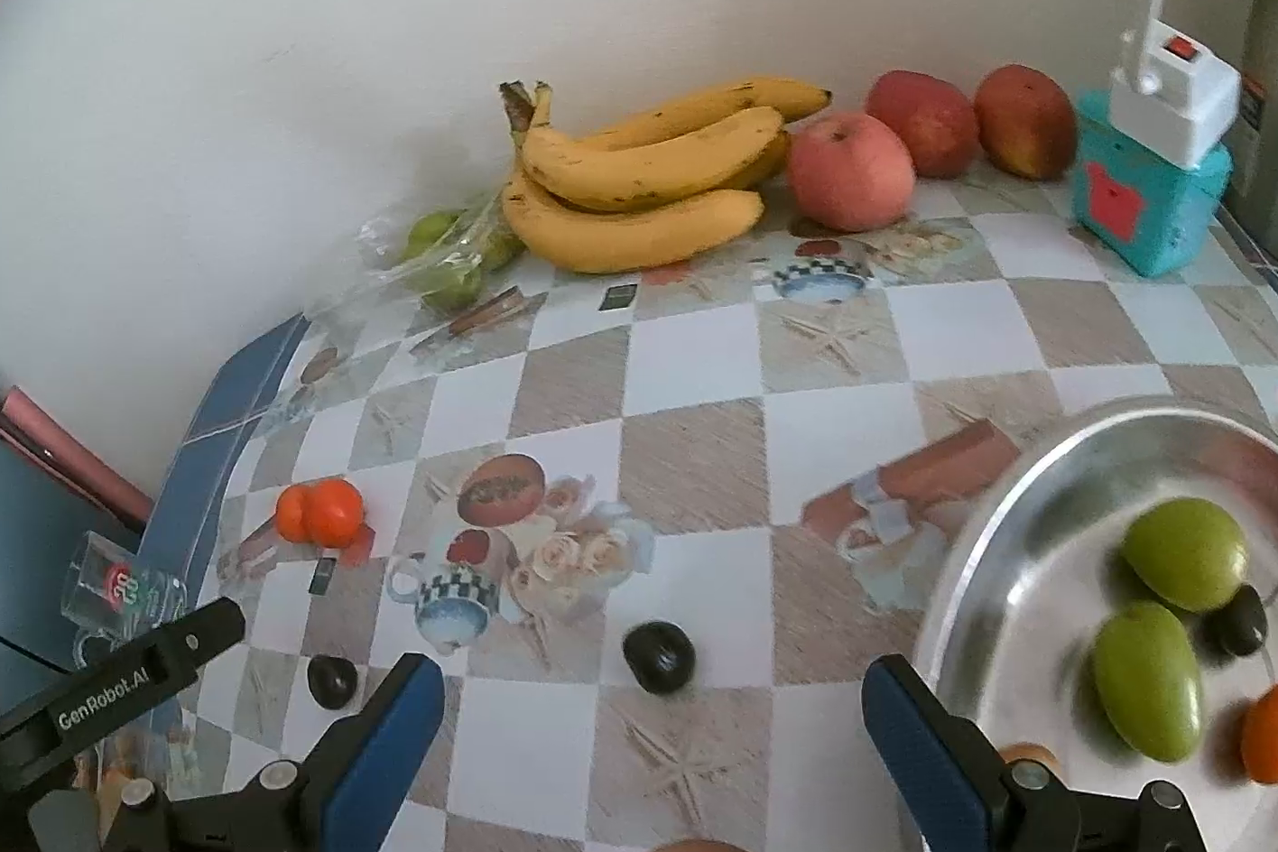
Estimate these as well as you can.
1. in this photo, which way does the dark fruit @ (x=659, y=654) have to slide to end up at the silver plate @ (x=1035, y=573): right or left?
Right.
2. With fingers that open to 1 centimetre, is the dark fruit @ (x=659, y=654) narrow enough for the gripper to close around it?
Nope.
